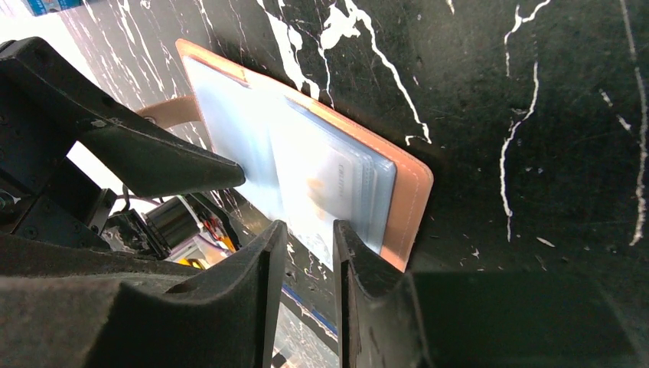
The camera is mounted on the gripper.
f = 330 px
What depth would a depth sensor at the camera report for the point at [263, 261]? ~10.3 centimeters
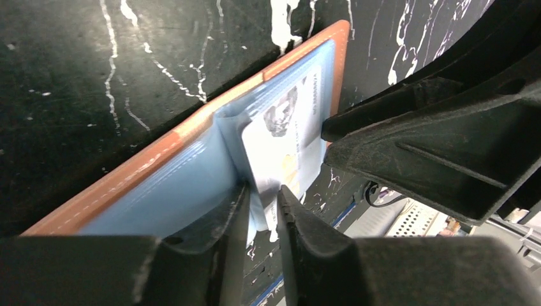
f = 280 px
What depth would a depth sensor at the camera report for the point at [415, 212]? ~81.9 centimeters
